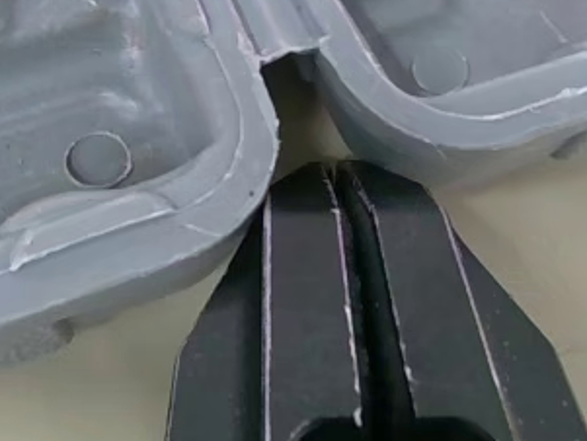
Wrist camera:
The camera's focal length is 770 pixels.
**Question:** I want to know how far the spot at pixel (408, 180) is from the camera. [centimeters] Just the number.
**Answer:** 9.0

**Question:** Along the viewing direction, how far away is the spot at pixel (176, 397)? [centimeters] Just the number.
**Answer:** 6.6

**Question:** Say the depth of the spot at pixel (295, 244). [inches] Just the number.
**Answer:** 3.1

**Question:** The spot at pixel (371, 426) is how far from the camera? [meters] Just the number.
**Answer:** 0.064

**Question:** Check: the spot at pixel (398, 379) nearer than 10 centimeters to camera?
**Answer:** Yes.

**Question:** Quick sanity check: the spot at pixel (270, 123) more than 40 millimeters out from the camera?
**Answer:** Yes.

